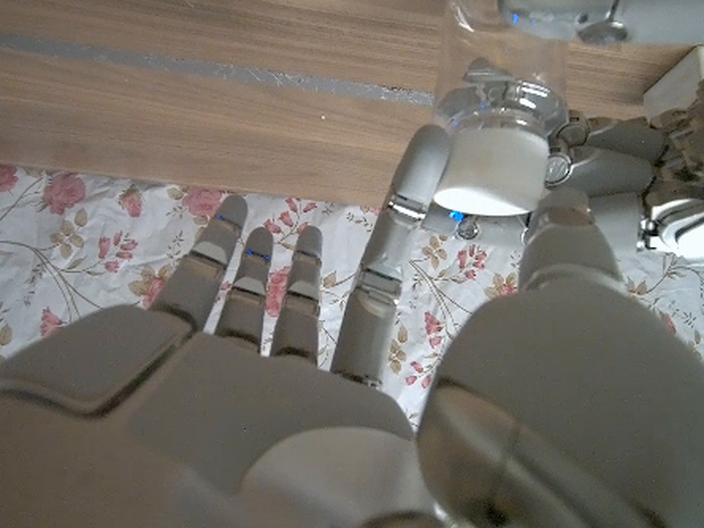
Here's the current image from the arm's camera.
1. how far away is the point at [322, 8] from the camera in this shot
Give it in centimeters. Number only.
26.3
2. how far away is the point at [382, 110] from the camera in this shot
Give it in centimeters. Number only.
36.6
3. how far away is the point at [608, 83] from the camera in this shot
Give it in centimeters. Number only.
33.1
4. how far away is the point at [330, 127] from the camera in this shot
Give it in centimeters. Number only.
39.5
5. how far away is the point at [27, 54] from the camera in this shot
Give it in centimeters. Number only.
29.9
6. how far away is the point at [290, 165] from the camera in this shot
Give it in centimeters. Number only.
47.6
